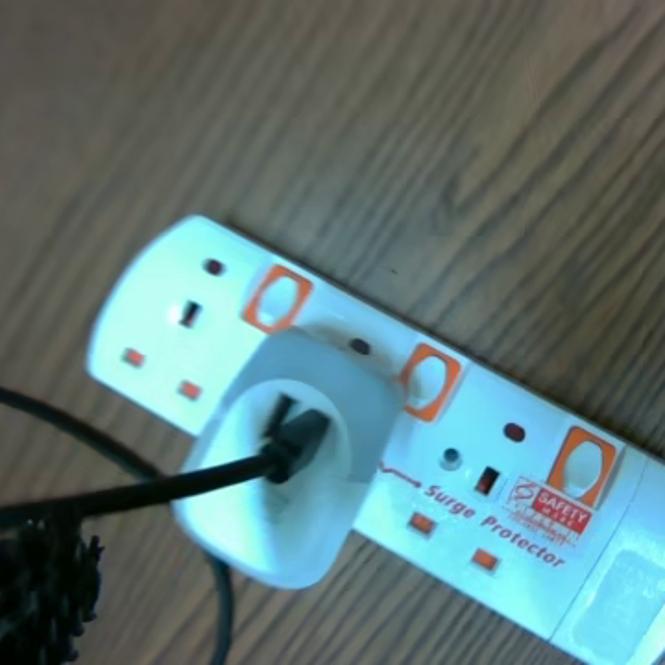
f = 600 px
<question>In 3D, how far are the fingertips from the white socket strip at pixel x=536, y=510? A rough figure will do.</question>
<answer>~10 centimeters</answer>
